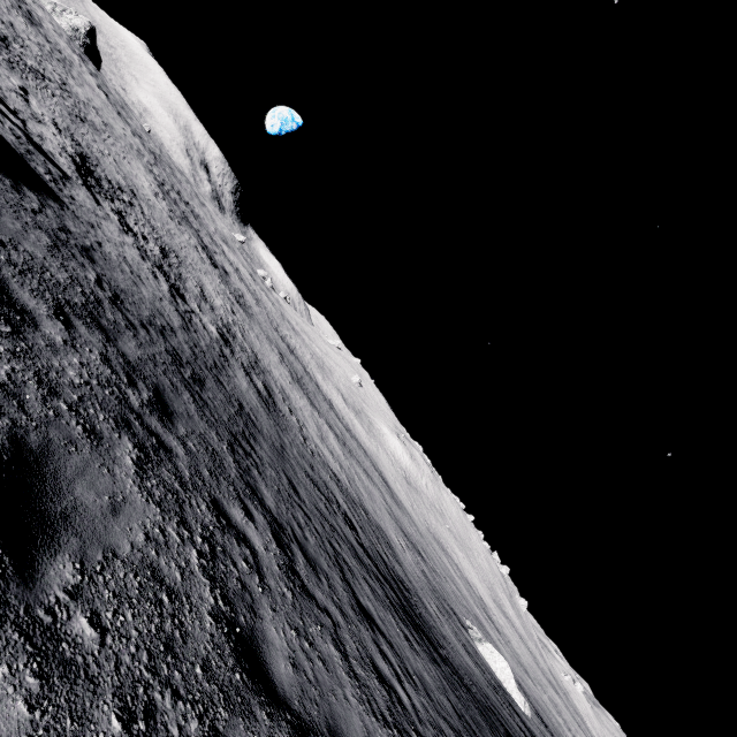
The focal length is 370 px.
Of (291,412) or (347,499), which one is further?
(291,412)

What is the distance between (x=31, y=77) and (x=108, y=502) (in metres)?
29.3

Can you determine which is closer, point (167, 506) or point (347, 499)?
point (167, 506)

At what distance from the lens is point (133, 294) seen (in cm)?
1081

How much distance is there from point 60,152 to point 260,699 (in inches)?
840

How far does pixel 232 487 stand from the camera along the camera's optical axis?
6570 mm

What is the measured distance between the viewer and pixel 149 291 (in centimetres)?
1311

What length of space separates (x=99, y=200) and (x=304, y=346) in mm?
59469

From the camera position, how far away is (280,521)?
7.70m

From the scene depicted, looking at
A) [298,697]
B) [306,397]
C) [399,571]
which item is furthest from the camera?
[306,397]

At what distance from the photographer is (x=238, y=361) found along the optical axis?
65.7 ft

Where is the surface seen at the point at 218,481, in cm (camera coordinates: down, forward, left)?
(190, 618, 252)

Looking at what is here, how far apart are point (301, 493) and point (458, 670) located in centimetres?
988

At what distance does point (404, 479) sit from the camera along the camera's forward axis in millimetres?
69375

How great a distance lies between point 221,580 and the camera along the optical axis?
13.5 feet

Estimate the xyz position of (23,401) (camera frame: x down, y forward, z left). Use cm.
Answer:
(30, 336, 314)

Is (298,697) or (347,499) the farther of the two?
(347,499)

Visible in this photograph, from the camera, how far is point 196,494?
5.11 metres

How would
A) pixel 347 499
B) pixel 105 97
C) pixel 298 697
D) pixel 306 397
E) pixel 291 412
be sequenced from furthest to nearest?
pixel 105 97
pixel 306 397
pixel 291 412
pixel 347 499
pixel 298 697

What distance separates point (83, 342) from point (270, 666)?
4952 millimetres

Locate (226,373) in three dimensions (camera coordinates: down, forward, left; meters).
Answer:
(0.21, 15.04, 5.80)

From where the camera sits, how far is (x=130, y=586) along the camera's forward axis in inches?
115

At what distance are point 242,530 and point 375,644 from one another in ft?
13.6
